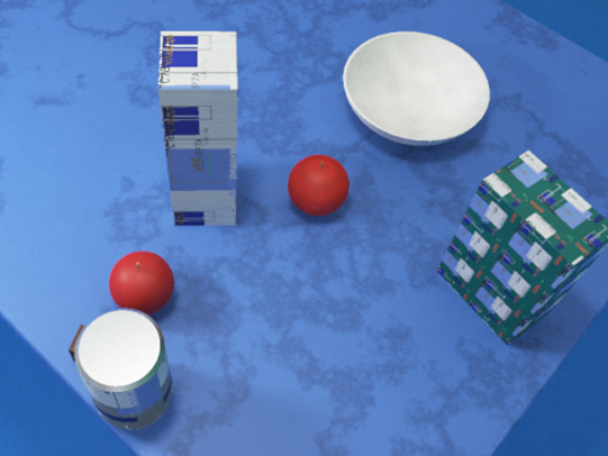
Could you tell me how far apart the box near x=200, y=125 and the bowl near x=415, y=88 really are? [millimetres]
The direct distance between the box near x=200, y=125 and the bowl near x=415, y=88 works out to 364 mm.
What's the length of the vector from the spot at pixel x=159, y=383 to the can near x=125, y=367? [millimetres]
The segment joining the spot at pixel x=159, y=383 and the can near x=125, y=367 has a length of 40 mm.
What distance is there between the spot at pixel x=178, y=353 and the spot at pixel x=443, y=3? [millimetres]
The spot at pixel x=443, y=3 lies at a distance from the spot at pixel x=178, y=353 of about 609 mm.
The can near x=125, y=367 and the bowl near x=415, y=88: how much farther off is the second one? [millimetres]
Subtracting the depth of the can near x=125, y=367 from that of the bowl near x=415, y=88 gives 334 mm.
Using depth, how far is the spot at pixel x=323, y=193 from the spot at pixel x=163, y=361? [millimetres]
The vector from the spot at pixel x=323, y=193 to the spot at pixel x=163, y=361 has a length of 258 mm.
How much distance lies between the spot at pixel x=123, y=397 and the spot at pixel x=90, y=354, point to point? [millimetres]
The actual distance between the spot at pixel x=123, y=397 and the spot at pixel x=90, y=354 is close to 44 mm.
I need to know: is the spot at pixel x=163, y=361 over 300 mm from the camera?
yep
